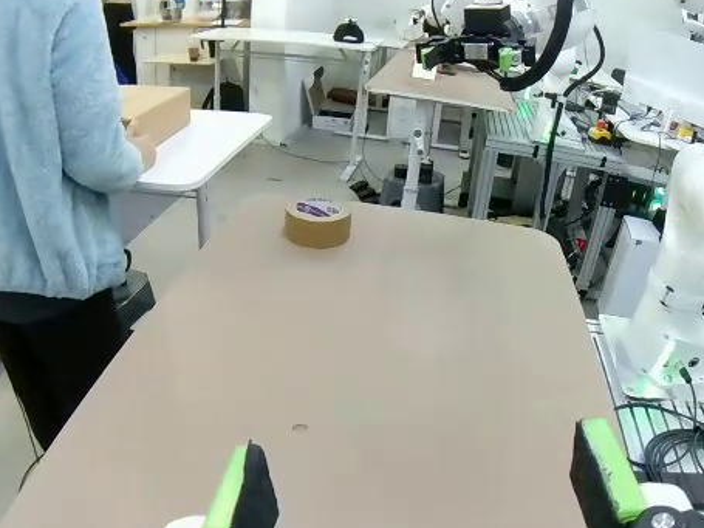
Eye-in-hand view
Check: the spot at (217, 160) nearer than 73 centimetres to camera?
no
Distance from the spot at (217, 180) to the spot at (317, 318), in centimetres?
about 295.9 centimetres
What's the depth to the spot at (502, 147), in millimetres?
about 2244 millimetres
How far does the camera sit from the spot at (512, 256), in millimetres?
about 919 millimetres
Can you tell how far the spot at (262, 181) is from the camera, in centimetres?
about 352.5 centimetres
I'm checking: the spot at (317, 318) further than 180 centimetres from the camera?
no
